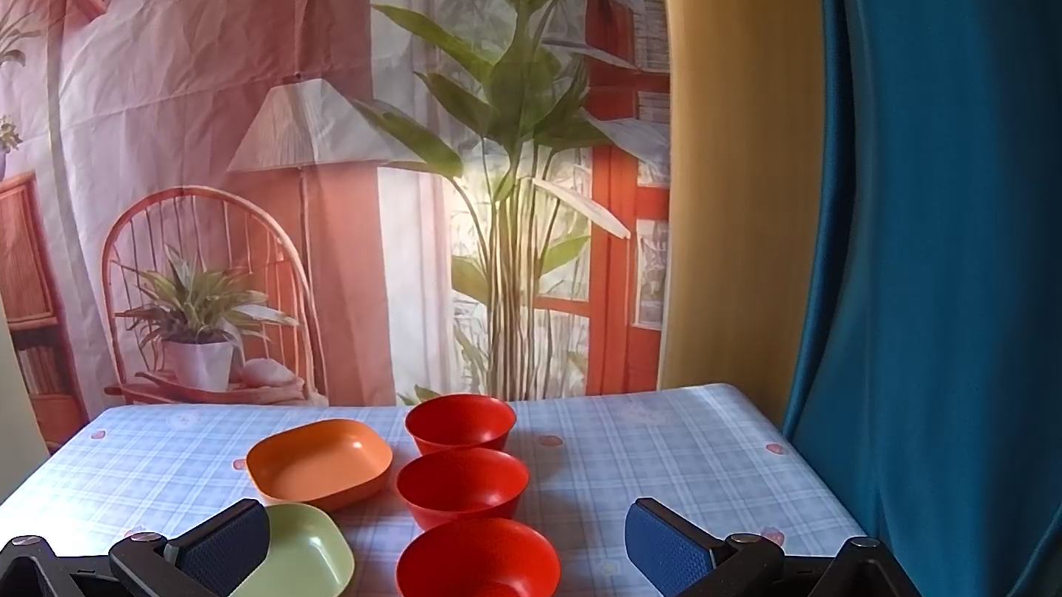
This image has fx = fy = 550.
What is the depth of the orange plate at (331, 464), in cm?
60.6
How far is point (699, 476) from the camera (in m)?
0.54
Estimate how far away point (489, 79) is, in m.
0.65
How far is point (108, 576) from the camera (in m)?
0.08
